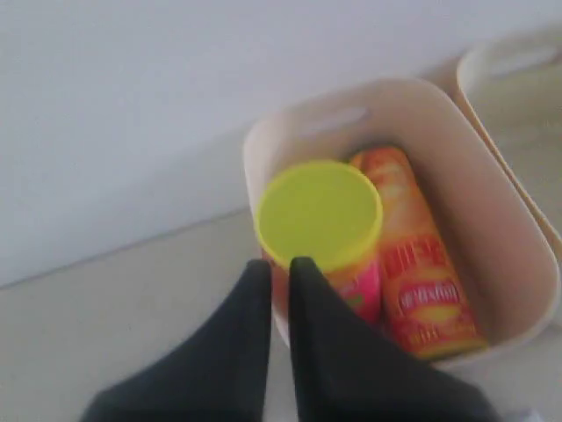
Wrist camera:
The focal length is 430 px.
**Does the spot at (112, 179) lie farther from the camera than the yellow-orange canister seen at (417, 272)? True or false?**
True

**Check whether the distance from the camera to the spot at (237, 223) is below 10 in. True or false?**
False

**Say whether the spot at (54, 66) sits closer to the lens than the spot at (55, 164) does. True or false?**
True

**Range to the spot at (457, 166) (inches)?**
14.6 in or so.

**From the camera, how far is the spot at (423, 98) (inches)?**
Roughly 14.9 in from the viewpoint.

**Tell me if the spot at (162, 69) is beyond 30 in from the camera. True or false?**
False

